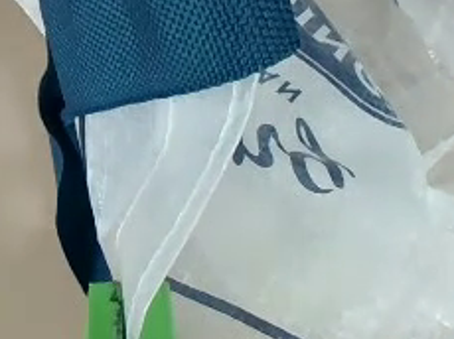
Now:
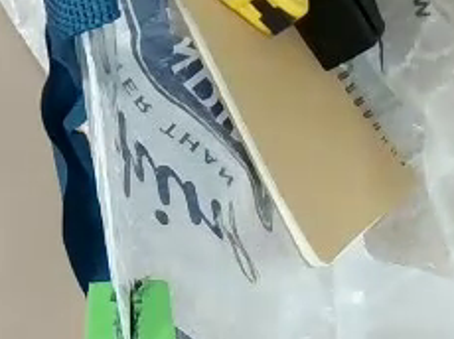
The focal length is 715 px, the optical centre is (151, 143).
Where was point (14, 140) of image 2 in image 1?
[5, 95]
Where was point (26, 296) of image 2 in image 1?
[23, 262]
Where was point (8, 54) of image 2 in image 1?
out of view
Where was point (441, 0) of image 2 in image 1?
out of view
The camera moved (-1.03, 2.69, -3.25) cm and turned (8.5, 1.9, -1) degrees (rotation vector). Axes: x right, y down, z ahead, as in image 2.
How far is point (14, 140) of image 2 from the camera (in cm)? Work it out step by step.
Match in image 1: (5, 95)
Lens distortion: small
Corrected for the turn = (5, 95) rotated by (-8.5, -1.9, 1) degrees = (-20, 199)
Shift in y = 199 - 140 = 59 px
Pixels from centre = 199 - 143 = 56 px
Depth = (focal length · move down - pixels from centre · move ahead) / shift = (715 · 2.69 - 56 · (-3.25)) / 59 = (1923.35 - (-182)) / 59 = 2105.35 / 59 = 35.7 cm
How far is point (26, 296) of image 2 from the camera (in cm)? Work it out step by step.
Match in image 1: (23, 262)
Lens distortion: small
Corrected for the turn = (23, 262) rotated by (-8.5, -1.9, 1) degrees = (-10, 373)
Shift in y = 373 - 296 = 77 px
Pixels from centre = 373 - 143 = 230 px
Depth = (focal length · move down - pixels from centre · move ahead) / shift = (715 · 2.69 - 230 · (-3.25)) / 77 = (1923.35 - (-747.5)) / 77 = 2670.85 / 77 = 34.7 cm
